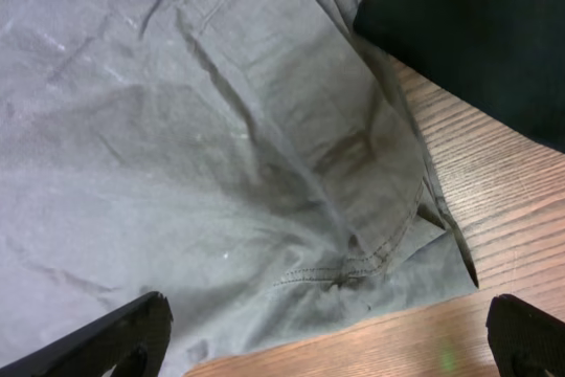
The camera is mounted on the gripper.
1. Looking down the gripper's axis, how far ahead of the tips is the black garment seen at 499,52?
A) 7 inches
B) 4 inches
B
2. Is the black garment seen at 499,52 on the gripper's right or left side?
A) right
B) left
A
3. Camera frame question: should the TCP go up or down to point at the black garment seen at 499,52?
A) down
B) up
B
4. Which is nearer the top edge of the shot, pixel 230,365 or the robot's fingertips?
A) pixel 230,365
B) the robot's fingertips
B
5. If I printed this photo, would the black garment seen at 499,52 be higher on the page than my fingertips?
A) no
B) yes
B
